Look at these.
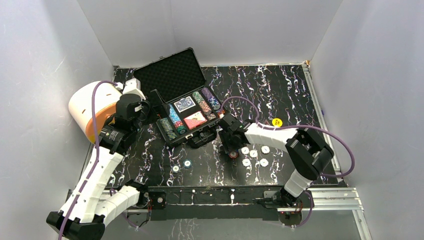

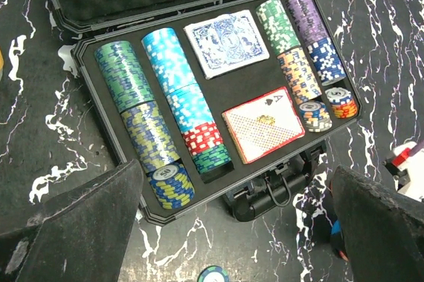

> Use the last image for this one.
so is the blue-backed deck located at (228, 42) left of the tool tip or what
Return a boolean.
True
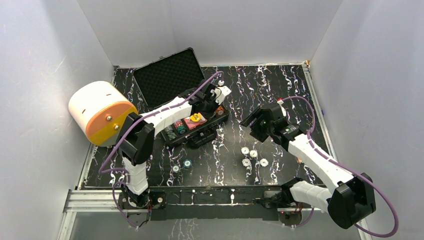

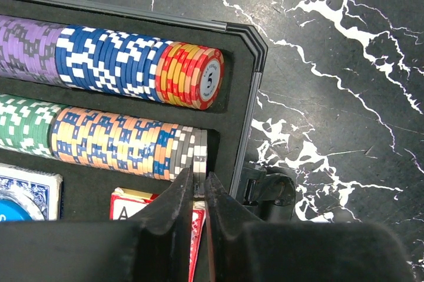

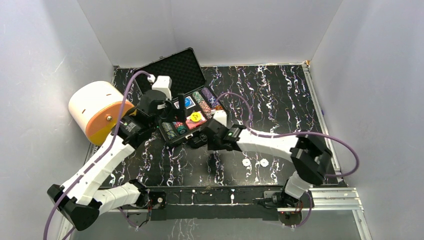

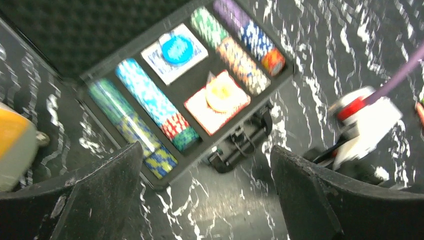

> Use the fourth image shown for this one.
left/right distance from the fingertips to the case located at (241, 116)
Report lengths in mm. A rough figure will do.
Right by 27 mm.
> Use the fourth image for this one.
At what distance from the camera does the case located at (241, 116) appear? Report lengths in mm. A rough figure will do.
164 mm.
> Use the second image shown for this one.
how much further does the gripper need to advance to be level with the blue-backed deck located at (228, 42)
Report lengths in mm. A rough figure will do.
243 mm.
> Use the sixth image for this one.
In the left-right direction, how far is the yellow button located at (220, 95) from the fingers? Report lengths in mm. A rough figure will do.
Right by 22 mm.
